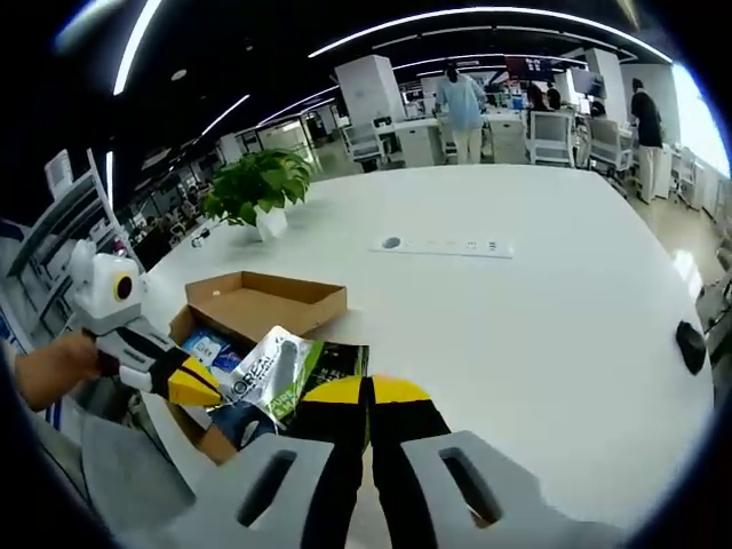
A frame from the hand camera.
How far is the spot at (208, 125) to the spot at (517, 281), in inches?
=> The distance is about 264.2 in.
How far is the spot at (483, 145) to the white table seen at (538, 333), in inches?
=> The distance is about 109.1 in.
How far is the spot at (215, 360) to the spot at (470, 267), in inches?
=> The distance is about 17.6 in.
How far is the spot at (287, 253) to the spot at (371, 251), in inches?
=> The distance is about 9.9 in.
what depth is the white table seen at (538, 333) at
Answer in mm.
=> Its depth is about 251 mm.
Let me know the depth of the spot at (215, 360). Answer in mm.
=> About 303 mm.
